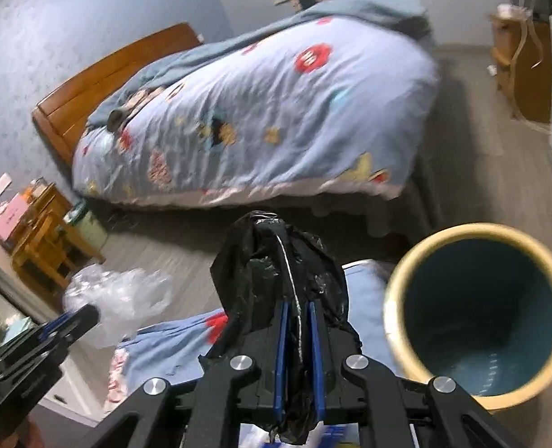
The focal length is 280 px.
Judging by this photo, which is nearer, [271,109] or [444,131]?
[271,109]

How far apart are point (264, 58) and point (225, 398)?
2.035 ft

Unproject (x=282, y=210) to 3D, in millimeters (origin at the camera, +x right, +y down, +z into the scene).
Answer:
(24, -46, 954)

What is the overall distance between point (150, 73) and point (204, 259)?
1.200m

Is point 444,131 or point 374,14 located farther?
point 444,131

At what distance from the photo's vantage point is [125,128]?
38.86 inches

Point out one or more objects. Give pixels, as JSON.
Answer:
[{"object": "wooden chair", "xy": [45, 237]}, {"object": "crumpled black plastic bag", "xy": [280, 264]}, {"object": "clear bag", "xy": [117, 298]}]

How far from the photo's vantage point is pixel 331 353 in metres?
0.081

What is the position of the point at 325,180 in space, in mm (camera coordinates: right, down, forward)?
(77, -70, 432)

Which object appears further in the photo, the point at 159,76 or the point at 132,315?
the point at 159,76

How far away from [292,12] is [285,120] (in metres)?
2.860

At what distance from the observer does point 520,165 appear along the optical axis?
67.9 centimetres

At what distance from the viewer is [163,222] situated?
1.267 meters

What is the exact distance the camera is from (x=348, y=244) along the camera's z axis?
74.3 cm

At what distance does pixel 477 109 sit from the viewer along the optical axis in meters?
1.017

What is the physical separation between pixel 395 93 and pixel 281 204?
0.434 m

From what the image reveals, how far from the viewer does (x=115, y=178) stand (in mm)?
1151

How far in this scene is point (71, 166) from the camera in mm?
1570
